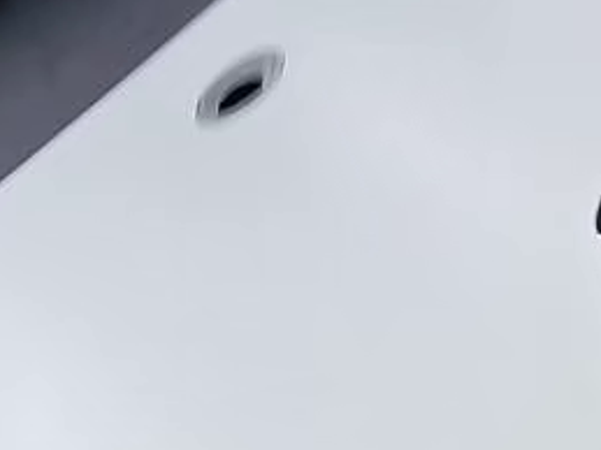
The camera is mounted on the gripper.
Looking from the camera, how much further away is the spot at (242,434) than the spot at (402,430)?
Depth difference is 35mm.

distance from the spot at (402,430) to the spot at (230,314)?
Straight line: 103mm.

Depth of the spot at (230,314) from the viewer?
Its depth is about 290mm.

